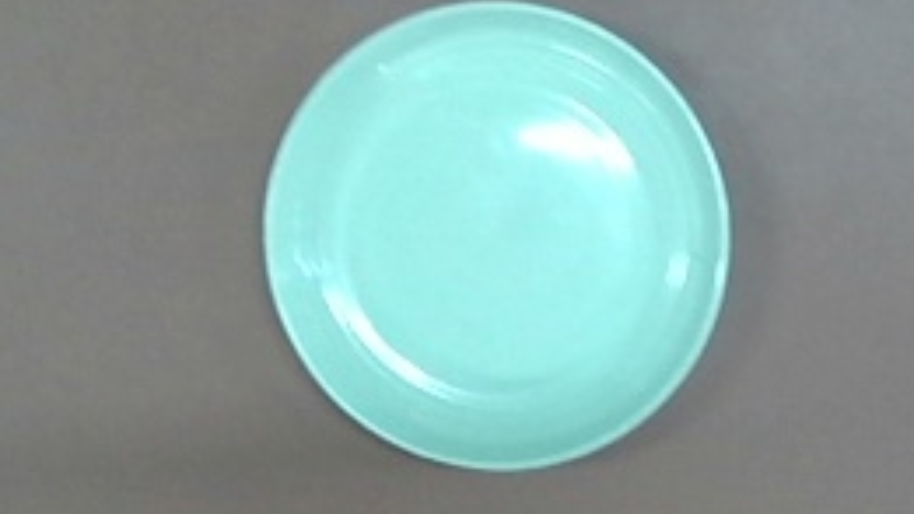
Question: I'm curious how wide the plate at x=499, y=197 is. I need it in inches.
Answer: 7.8 inches

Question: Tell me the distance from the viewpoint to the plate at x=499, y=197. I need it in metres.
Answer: 0.598 metres

